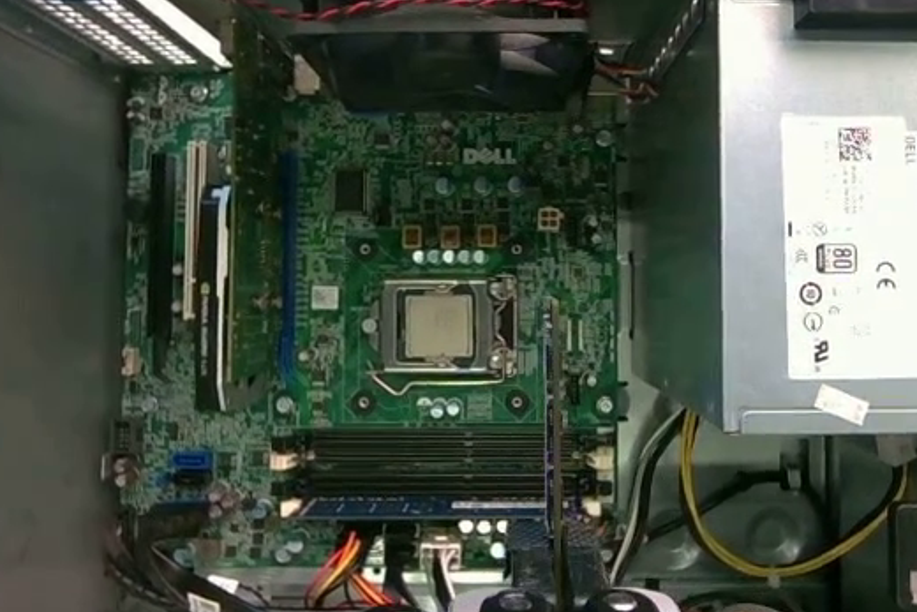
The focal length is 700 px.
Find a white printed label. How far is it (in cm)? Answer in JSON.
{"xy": [857, 306], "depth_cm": 20.5}
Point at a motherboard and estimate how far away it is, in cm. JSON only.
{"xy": [372, 297], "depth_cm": 34.4}
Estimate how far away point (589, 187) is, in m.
0.35
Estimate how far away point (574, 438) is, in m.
0.34
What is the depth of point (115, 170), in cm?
34.1
